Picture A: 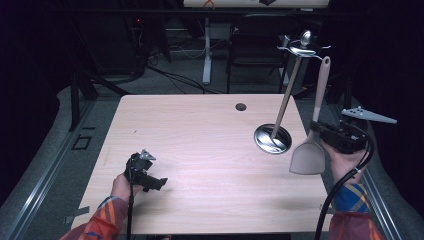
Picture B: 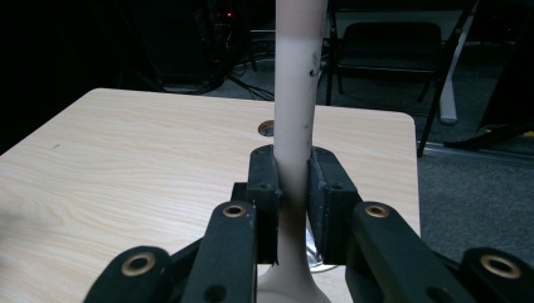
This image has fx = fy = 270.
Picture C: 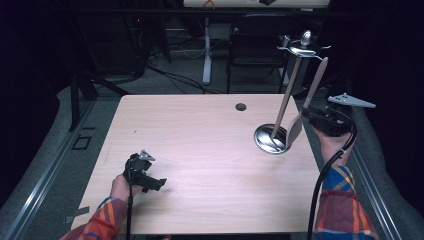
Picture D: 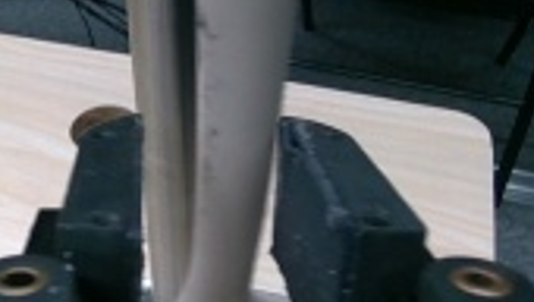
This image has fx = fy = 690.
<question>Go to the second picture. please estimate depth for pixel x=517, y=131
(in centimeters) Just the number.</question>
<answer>106.0</answer>
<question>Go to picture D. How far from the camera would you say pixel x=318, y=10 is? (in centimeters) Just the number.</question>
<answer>168.6</answer>
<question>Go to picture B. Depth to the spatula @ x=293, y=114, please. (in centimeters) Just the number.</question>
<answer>8.5</answer>
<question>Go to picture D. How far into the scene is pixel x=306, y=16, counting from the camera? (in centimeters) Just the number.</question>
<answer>163.5</answer>
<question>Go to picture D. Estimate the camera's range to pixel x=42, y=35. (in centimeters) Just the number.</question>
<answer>157.7</answer>
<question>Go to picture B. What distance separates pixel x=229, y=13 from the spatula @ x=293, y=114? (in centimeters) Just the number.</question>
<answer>217.3</answer>
